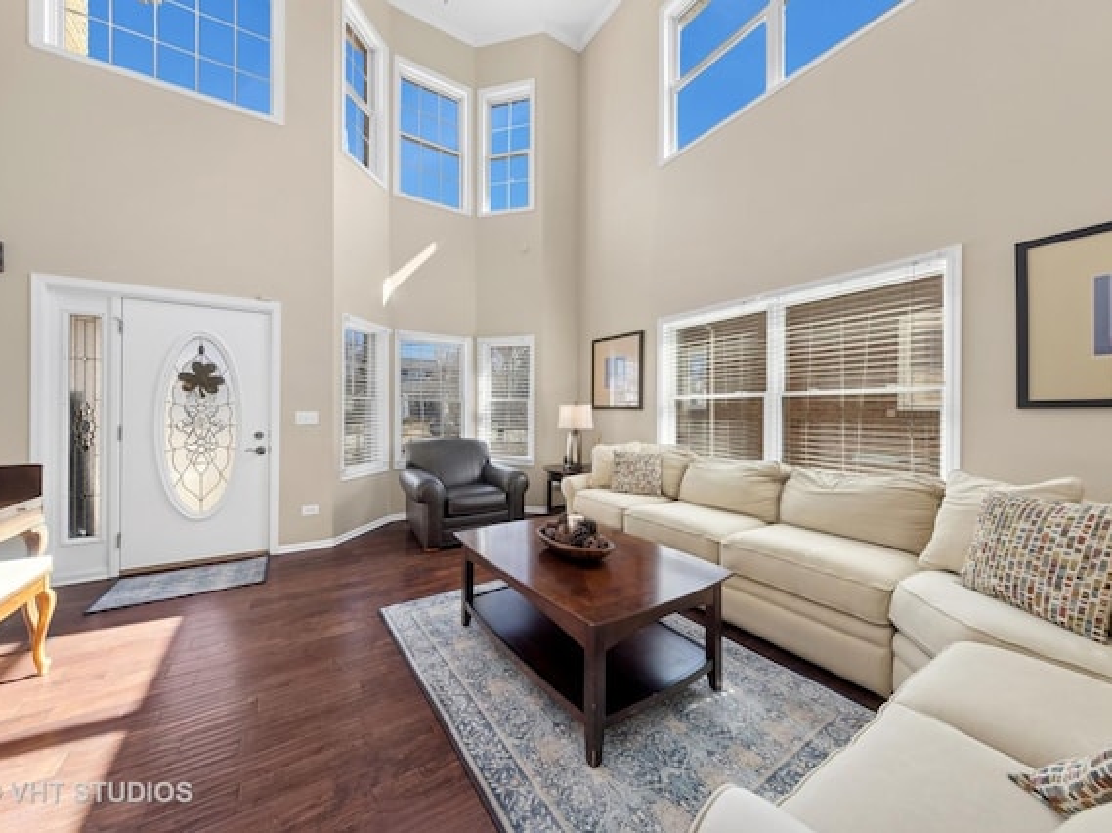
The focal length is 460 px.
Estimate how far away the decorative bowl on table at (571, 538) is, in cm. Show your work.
Edge pixels: (544, 523), (610, 553)
Physical size ≈ 37.2 cm
Size in pixels = √((610 - 544)² + (553 - 523)²) = 72 px
Distance = focal length · physical size / size in pixels = 460 · 37.2 / 72 = 237.7 cm
